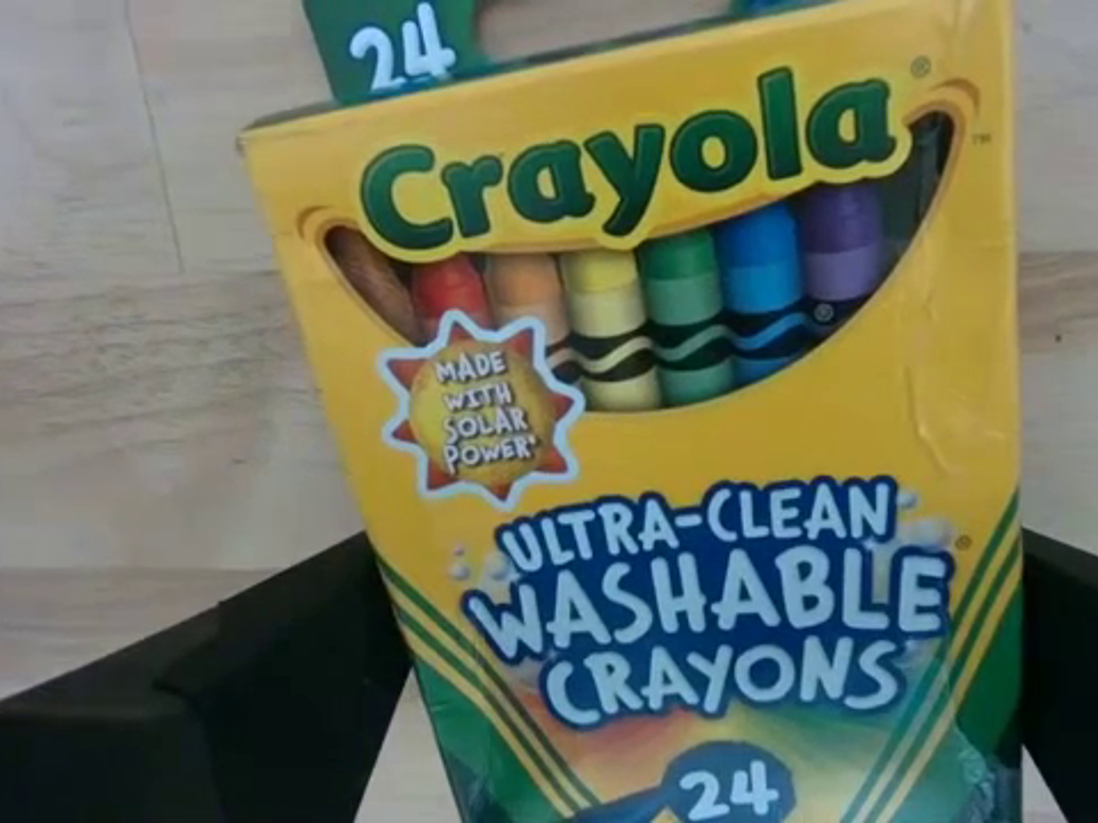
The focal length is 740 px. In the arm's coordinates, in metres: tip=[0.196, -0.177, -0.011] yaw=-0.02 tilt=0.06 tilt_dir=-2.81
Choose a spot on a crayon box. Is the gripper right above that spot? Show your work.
Crayon box: pixel (648, 248)
Spot straight below the gripper: (694, 547)
Error right in the image: about -0.006 m
Error up in the image: about 0.047 m
Image right, in the arm's axes = (cos(yaw), sin(yaw)) = (cos(-0.02), sin(-0.02)) = (1.000, -0.020)
Image up, in the arm's axes = (-sin(yaw), cos(yaw)) = (0.020, 1.000)
Move = error right * image right + error up * image up = -0.006 * (1.000, -0.020) + 0.047 * (0.020, 1.000) = (-0.005, 0.047) m
Goal = tip + move = (0.196, -0.177) + (-0.005, 0.047) = (0.191, -0.130) m
Length of the move = sqrt((-0.005)^2 + 0.047^2) = 0.047 m
Lined up (within 0.02 m)? 0.047 >= 0.02, so no
